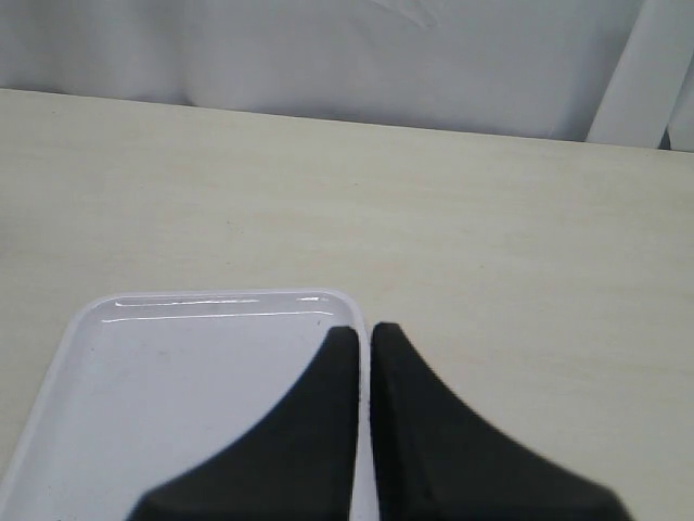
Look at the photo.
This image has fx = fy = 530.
> Is the point at (121,224) or is the point at (617,194) the farther one from the camera?
point at (617,194)
> distance the point at (121,224) and the point at (209,212)
Measure in millimetres. Leave out the unit.
75
> How long would a straight line from the point at (617,194) to the point at (117,434) be in millimetres? Leave out the unit.
519
> Checking: how far is the point at (478,206) from my camera right now in millimetres? Leave out the unit.
537
> Which has the larger depth value, the point at (253,30) or the point at (209,212)?
point at (253,30)
> How much distance separates the camera from the point at (117,434) in millimetres? Leave out the unit.
310
> Tell me how far into the scene the point at (569,17) sits, measured from the camera. Measure in millimetres. Leave out the unit.
582
